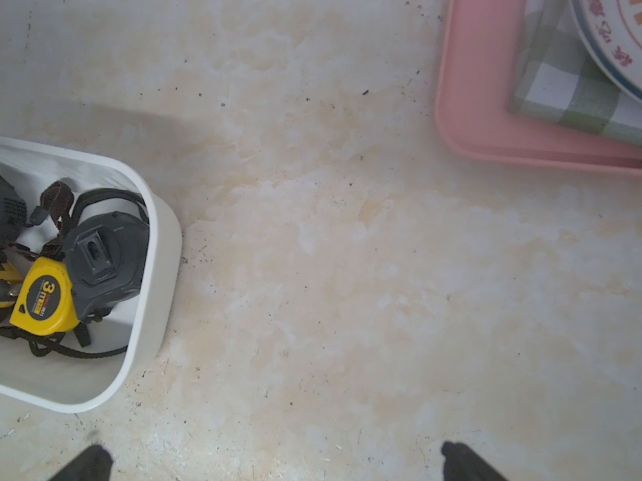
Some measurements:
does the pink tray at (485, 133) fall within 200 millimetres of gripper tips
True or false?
False.

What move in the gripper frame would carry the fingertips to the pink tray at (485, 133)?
150 millimetres to the right, 52 millimetres up and 200 millimetres forward.

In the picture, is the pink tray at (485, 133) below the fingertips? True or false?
False.

